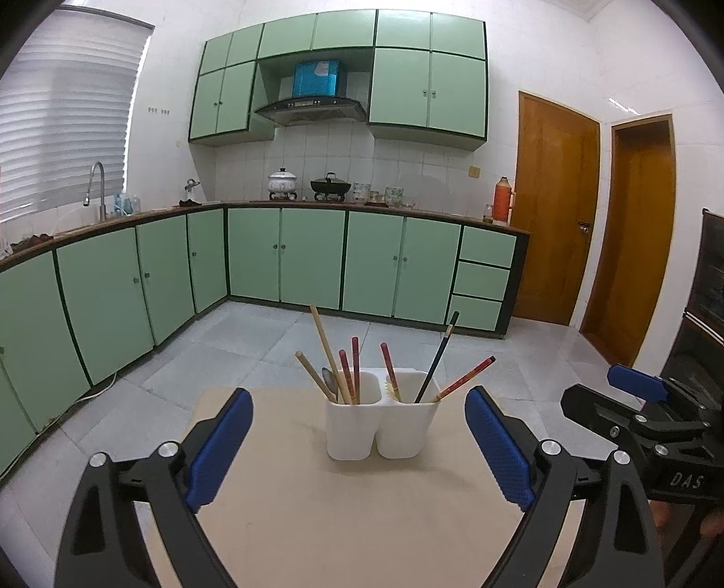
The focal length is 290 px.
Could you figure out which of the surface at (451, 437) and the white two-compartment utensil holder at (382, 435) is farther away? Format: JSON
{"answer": "surface at (451, 437)"}
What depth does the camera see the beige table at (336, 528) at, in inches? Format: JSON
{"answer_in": 9.9}
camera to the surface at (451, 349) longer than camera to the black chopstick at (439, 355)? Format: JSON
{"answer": true}
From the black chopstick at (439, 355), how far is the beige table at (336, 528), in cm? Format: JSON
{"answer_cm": 26.9}
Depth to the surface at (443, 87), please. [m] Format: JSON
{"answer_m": 1.430}
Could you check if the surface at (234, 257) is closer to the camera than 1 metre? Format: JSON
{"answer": false}
